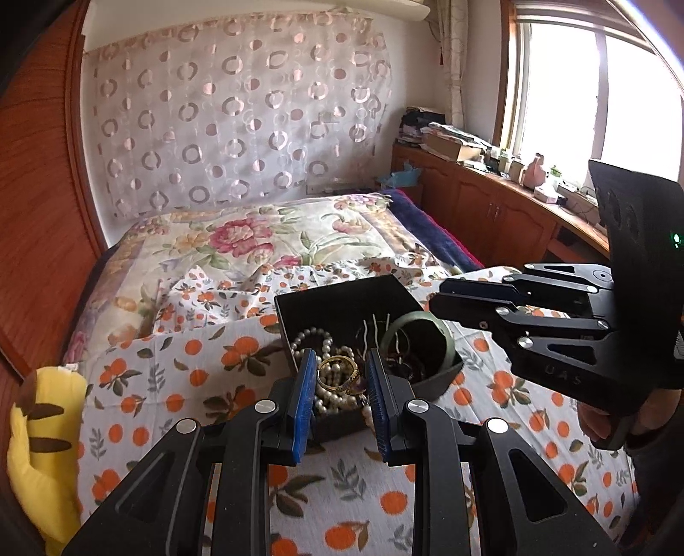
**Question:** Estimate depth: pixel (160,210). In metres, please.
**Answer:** 1.601 m.

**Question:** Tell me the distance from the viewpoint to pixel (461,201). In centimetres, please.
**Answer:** 151.0 cm.

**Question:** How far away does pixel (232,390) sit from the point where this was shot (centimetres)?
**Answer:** 22.2 cm.

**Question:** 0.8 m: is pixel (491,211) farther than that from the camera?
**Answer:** Yes.

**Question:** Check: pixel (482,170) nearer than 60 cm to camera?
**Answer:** No.

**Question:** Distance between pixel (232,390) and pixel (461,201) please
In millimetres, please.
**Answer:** 1699 mm.

